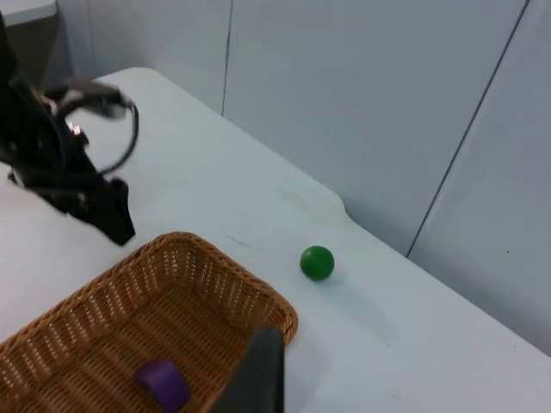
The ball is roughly 4 centimeters across.
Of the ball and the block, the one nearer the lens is the block.
